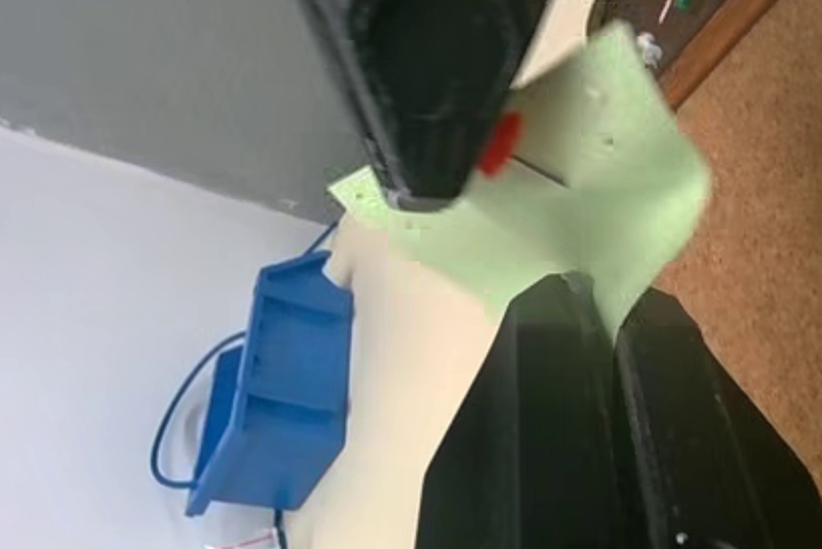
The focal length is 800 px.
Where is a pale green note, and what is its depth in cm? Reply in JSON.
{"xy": [603, 129], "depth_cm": 8.7}
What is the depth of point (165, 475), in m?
0.71
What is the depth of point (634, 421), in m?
0.07
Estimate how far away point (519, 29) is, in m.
0.07
